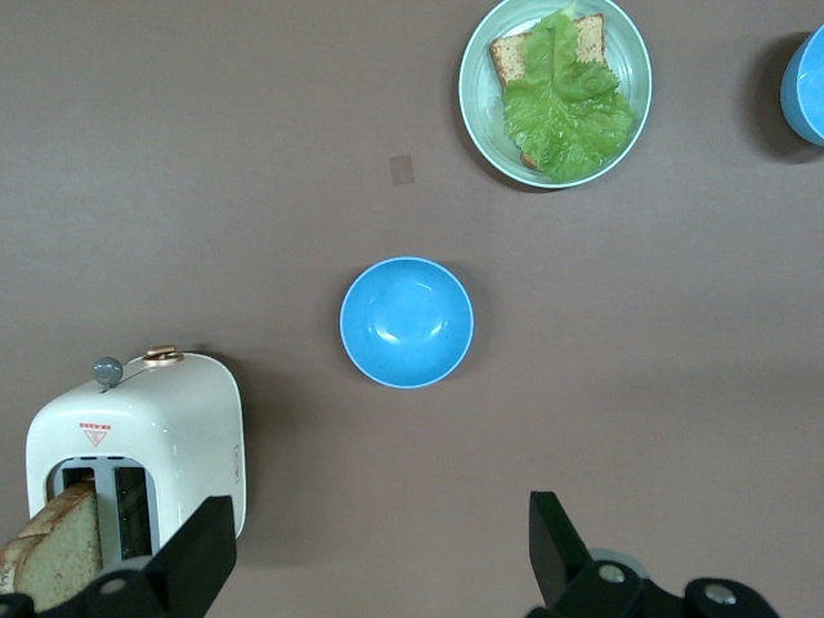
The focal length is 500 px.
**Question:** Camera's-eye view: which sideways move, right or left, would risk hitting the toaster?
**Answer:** left

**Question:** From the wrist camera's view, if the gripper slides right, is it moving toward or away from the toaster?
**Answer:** away from

